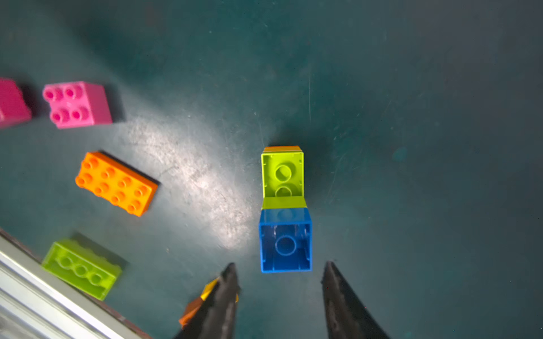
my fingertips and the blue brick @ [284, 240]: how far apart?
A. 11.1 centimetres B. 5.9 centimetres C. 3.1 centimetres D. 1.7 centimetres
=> C. 3.1 centimetres
